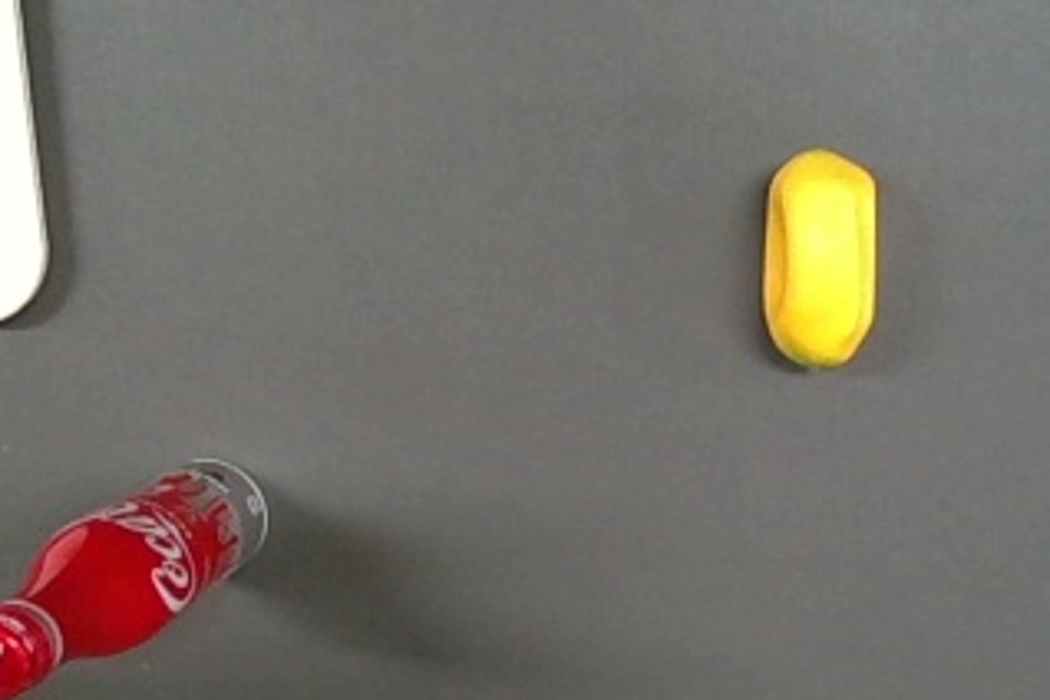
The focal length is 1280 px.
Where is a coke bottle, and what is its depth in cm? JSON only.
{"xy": [130, 566], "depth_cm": 46.5}
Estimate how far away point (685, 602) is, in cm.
56.9
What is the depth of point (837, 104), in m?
0.508
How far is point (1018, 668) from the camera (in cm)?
56.2
